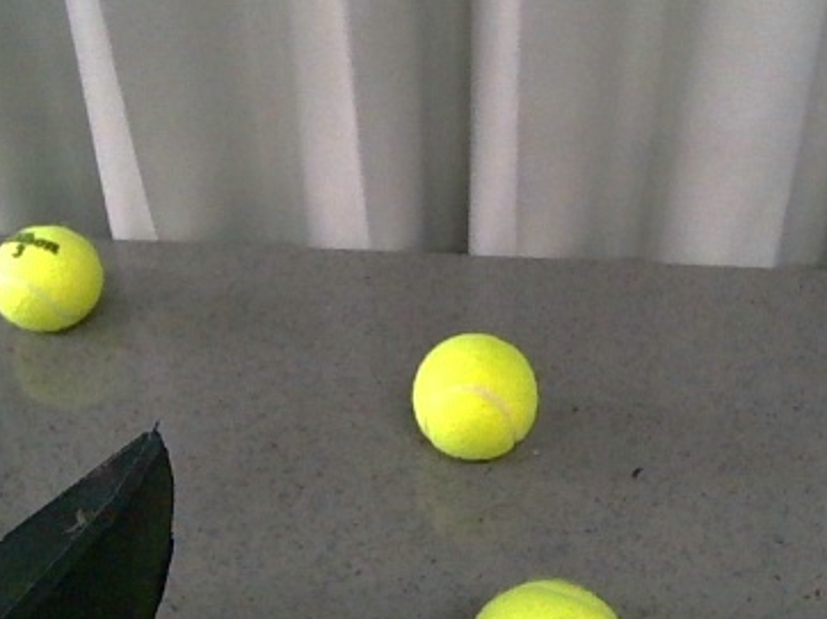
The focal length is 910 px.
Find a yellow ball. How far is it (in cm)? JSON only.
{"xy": [42, 277], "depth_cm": 56.3}
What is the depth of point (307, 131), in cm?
66.7
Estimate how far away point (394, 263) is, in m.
0.68
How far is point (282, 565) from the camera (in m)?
0.43
